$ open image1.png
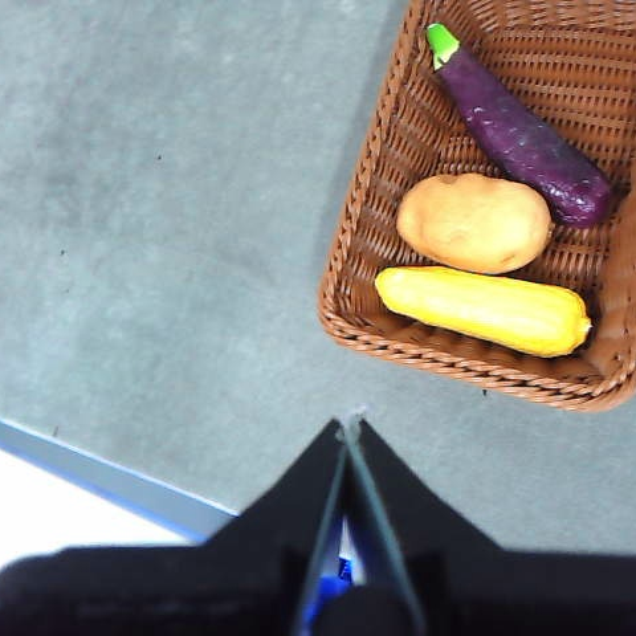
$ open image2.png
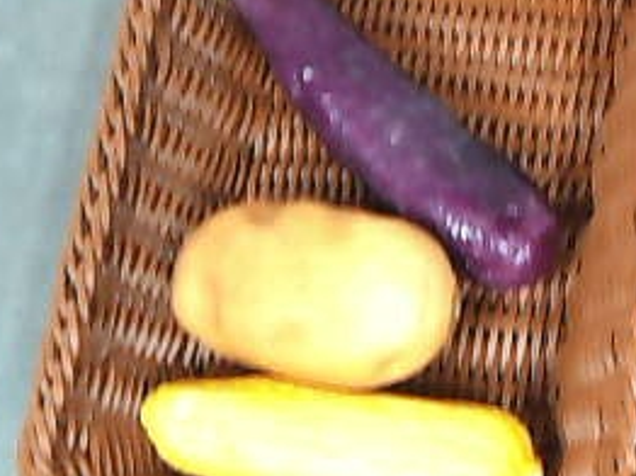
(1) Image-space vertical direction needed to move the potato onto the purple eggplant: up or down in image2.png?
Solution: up
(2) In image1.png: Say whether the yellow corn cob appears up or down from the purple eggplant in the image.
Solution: down
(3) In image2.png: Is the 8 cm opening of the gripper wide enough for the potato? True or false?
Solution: true
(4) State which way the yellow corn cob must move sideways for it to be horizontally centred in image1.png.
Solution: left
